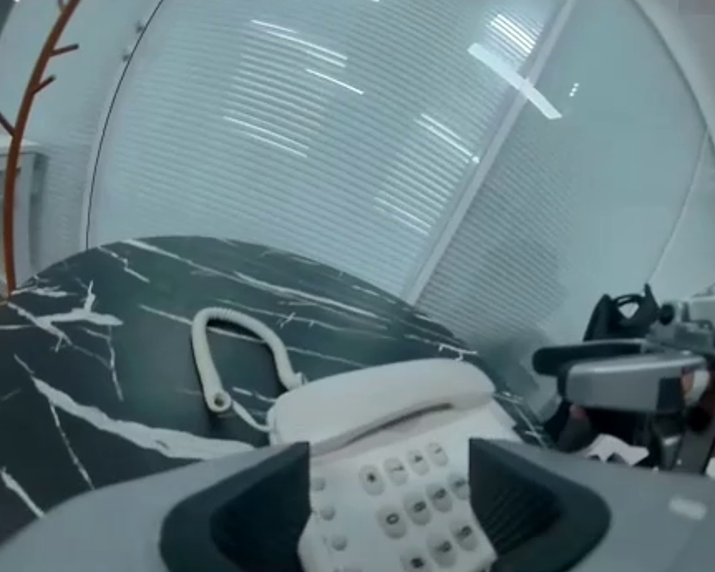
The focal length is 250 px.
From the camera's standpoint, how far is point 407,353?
445 mm

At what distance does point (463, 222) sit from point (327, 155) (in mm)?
449

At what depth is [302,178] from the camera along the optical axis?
0.678 m

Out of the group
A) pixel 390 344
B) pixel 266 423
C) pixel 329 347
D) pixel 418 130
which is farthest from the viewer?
pixel 418 130

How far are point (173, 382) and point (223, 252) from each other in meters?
0.372

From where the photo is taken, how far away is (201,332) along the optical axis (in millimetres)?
245

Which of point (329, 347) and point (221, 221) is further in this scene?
point (221, 221)

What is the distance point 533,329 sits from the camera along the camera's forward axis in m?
0.907

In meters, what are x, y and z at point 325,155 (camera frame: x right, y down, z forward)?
(-0.089, -0.361, 0.663)

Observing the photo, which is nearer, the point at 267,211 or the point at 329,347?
the point at 329,347

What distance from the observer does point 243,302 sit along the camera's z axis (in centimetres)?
36.7

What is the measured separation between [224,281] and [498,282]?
839 millimetres

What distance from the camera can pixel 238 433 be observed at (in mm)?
176

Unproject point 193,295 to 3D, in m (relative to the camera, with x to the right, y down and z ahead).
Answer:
(-0.231, 0.009, 0.324)

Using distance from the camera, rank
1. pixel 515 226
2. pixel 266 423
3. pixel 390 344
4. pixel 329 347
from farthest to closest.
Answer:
pixel 515 226 > pixel 390 344 > pixel 329 347 > pixel 266 423

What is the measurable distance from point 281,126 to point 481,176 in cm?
58.8

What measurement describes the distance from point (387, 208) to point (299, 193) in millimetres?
251

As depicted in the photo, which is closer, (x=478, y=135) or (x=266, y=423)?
(x=266, y=423)

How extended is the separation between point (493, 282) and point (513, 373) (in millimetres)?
504

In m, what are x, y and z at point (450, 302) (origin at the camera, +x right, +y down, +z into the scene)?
(0.322, 0.053, 0.832)

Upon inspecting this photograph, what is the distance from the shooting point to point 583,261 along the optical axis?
81.7cm

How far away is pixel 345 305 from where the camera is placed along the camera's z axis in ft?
1.747

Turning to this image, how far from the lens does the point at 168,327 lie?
248mm
